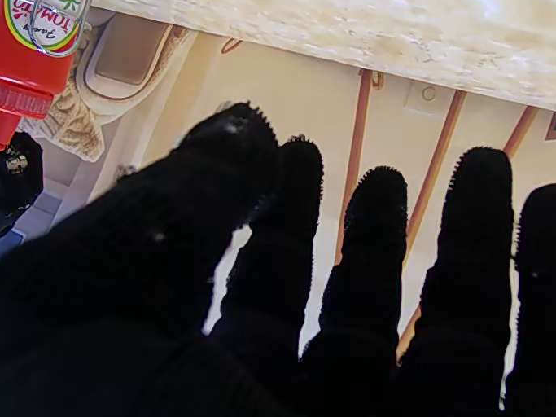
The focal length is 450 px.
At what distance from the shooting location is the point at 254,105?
20.70 inches

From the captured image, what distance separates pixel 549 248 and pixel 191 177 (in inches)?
3.56

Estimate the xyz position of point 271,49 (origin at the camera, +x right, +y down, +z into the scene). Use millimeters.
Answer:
(-6, -190, 524)

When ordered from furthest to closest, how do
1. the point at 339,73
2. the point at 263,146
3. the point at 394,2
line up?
the point at 339,73
the point at 394,2
the point at 263,146

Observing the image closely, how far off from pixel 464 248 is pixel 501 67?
0.255m

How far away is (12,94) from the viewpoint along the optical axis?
0.276m

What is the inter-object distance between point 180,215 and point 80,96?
598mm

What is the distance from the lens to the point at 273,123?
0.515m

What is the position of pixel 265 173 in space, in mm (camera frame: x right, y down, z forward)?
(-2, -7, 82)

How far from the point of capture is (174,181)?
0.231 feet

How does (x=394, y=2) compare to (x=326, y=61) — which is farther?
(x=326, y=61)

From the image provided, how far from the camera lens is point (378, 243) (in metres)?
0.129

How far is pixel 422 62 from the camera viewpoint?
0.365 m

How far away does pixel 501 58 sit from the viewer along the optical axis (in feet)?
0.958

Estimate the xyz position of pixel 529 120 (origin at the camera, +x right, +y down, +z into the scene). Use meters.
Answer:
(0.244, -0.085, 0.406)

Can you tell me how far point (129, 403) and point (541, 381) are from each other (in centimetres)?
9.0

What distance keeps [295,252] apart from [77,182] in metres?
0.540

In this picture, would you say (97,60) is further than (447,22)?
Yes

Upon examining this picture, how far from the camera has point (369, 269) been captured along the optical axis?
0.126m

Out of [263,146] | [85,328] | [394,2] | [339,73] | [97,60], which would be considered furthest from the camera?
[97,60]

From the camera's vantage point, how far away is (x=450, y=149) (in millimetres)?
439

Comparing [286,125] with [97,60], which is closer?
[286,125]

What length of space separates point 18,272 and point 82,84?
60.4 cm
